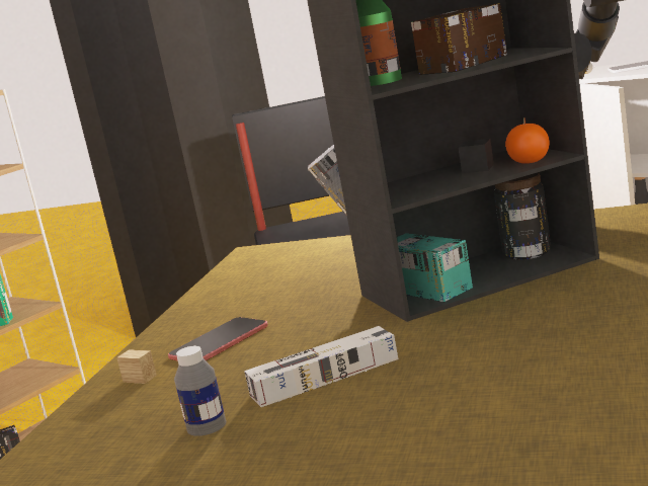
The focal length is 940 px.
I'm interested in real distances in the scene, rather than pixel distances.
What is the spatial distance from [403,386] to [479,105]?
1.878 ft

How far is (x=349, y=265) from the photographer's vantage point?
170.4 centimetres

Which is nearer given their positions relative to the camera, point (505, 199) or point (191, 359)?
point (191, 359)

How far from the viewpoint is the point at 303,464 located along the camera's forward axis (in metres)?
1.030

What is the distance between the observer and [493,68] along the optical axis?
1.359 m

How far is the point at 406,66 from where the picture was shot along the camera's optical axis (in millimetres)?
1487

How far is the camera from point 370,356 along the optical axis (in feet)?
4.059

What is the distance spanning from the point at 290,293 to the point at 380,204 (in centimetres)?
32.7

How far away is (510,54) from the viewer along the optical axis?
1465mm

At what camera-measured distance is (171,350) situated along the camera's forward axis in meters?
1.451

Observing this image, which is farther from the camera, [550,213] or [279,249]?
[279,249]

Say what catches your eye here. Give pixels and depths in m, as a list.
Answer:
- phone [224,336]: 1.444 m
- block [137,367]: 1.338 m
- box [459,38]: 1.375 m

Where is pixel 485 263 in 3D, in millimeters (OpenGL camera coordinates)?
(266, -34, -1551)

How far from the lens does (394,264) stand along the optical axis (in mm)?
1368

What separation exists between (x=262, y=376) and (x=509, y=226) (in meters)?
0.538

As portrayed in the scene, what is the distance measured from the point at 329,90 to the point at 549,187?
1.351 feet

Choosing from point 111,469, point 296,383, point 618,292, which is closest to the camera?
point 111,469

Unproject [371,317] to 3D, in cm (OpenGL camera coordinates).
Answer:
(7.1, -11.3, -142.9)
